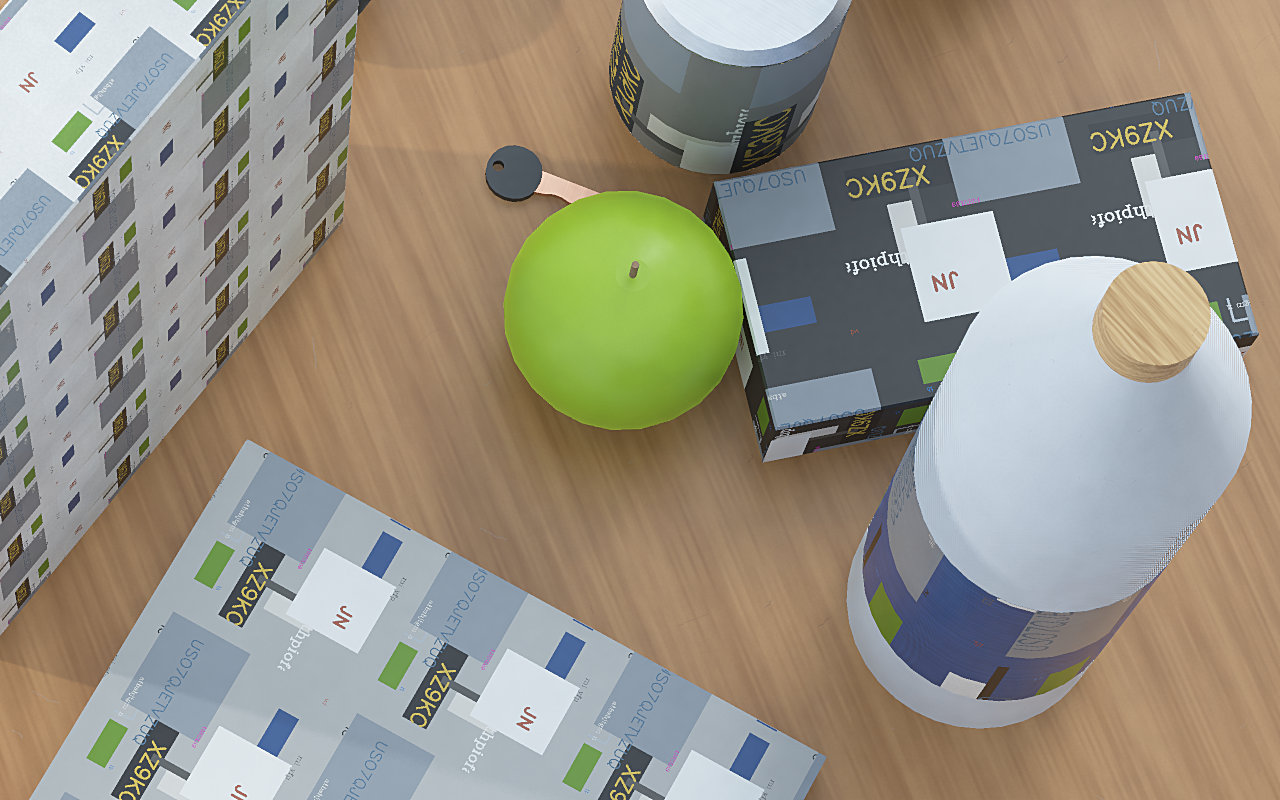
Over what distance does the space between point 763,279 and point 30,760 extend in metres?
0.29

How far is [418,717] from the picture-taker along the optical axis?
1.44 m

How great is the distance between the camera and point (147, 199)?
1.26m

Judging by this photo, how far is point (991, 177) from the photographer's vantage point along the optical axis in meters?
1.50

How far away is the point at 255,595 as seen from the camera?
144.9 cm

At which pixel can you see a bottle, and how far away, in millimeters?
(1047, 487), 1255 millimeters

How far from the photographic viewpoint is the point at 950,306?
148.9 centimetres

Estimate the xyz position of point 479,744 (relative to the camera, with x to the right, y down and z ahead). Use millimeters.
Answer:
(-53, 113, 1441)

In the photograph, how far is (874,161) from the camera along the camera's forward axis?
1.50 metres

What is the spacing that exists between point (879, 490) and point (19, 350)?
371 millimetres

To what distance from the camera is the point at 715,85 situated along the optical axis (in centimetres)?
145.5

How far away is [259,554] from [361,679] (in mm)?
54

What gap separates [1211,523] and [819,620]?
0.14 meters

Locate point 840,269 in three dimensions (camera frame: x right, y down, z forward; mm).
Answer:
(68, -44, 1489)

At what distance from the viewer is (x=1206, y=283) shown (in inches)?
59.04
